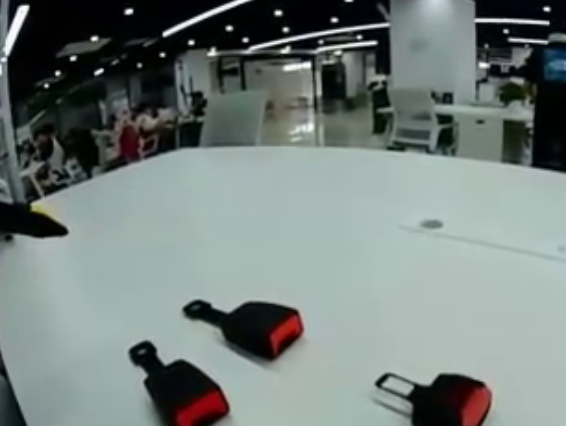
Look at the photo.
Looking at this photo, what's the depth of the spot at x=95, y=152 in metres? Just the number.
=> 4.89
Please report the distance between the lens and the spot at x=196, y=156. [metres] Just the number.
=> 1.72
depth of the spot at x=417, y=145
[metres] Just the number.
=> 3.09
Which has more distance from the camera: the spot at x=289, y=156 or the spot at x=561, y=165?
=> spot at x=561, y=165
